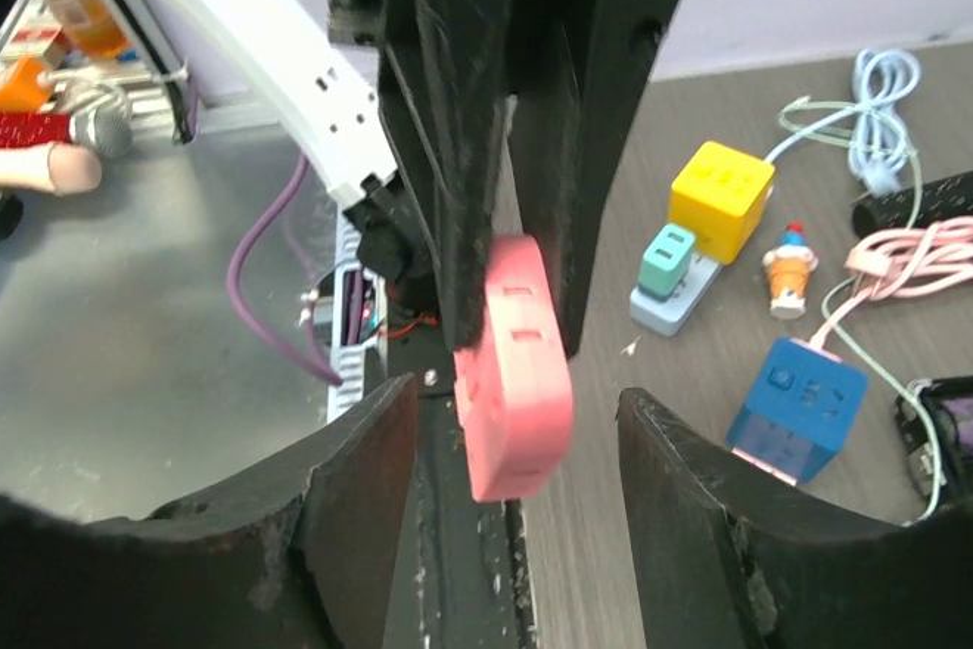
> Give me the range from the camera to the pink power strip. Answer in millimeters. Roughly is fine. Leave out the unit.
146
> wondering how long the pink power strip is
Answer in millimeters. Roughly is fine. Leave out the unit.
67
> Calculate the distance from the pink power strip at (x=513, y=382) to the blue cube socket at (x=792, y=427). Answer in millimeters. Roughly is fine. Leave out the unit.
279
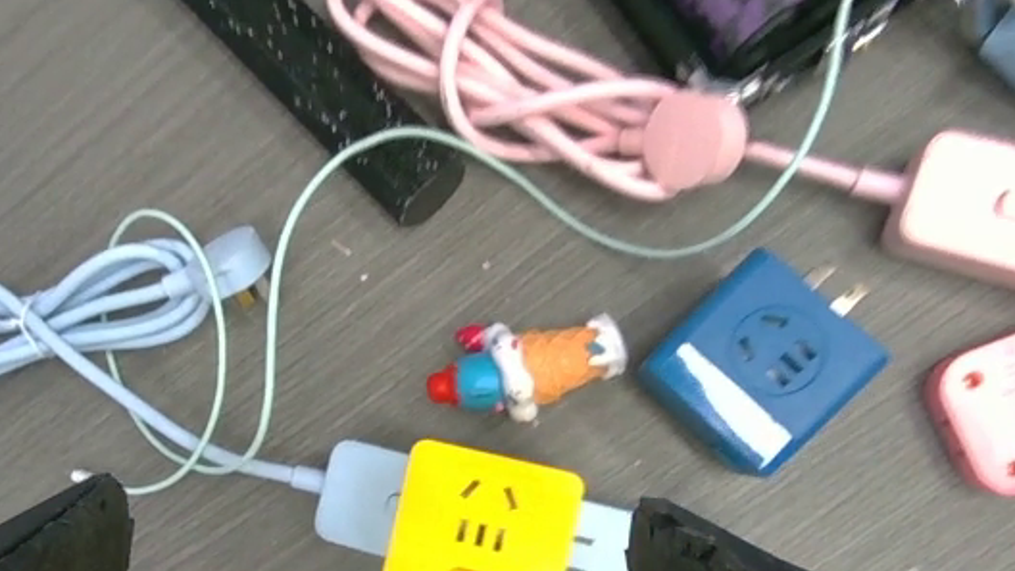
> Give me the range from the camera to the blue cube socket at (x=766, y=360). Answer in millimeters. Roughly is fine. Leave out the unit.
287
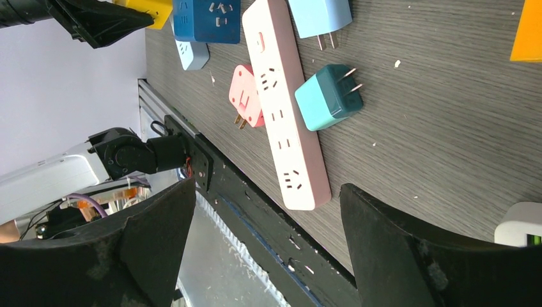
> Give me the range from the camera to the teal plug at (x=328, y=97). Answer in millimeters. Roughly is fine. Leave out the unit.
215
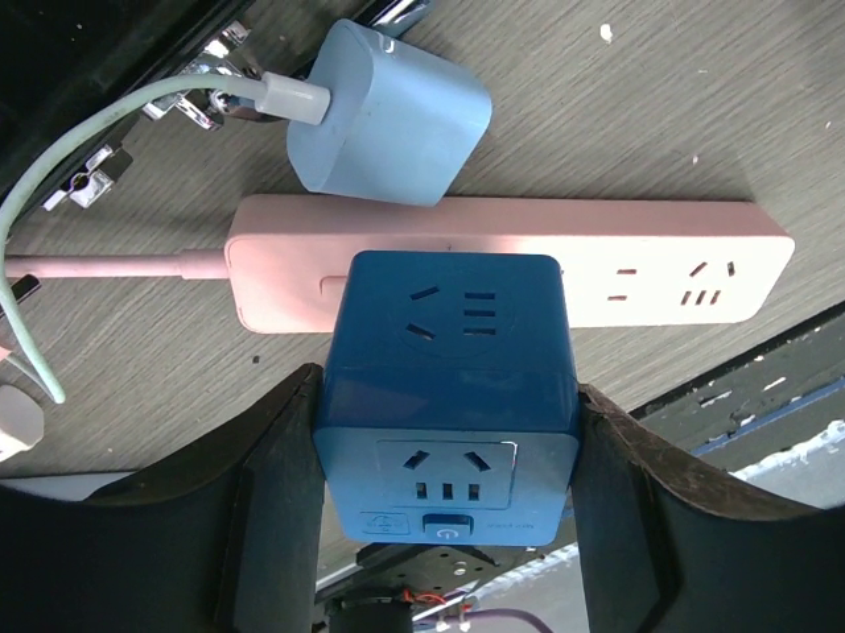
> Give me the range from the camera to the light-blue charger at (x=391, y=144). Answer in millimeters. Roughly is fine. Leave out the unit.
152
